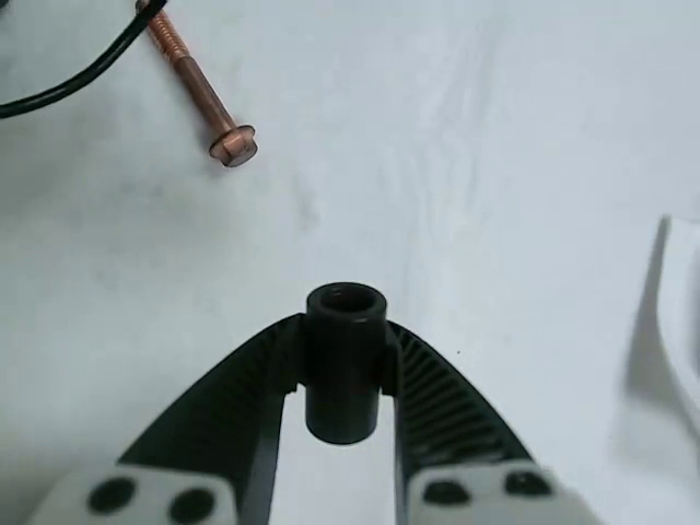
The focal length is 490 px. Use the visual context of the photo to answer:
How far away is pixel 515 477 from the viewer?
0.258 ft

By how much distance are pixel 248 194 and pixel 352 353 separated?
0.109m

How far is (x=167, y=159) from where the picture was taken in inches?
7.92

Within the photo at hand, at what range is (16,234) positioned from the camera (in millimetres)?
193

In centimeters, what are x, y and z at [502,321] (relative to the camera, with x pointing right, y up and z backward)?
(6.5, -2.6, -22.4)

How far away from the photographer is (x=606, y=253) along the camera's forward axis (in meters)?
0.231

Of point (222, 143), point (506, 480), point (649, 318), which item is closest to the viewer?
point (506, 480)

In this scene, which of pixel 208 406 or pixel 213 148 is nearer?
pixel 208 406

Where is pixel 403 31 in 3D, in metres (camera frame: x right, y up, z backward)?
(0.019, 0.101, -0.216)

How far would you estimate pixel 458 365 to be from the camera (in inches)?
8.69

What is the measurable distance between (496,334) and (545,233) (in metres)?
0.051

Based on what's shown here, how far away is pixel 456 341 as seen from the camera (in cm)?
22.0

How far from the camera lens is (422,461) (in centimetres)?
8.3

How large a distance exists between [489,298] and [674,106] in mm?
130

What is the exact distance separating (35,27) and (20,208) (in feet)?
0.236

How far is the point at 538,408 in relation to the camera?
0.227 metres

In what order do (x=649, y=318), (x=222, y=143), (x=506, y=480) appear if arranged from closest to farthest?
1. (x=506, y=480)
2. (x=222, y=143)
3. (x=649, y=318)

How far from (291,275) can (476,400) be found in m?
0.122

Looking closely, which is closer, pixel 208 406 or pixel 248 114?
pixel 208 406

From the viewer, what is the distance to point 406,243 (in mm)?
216

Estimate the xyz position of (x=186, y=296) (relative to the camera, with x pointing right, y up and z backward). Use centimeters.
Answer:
(-7.1, -1.4, -20.3)

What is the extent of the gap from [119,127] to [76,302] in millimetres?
72
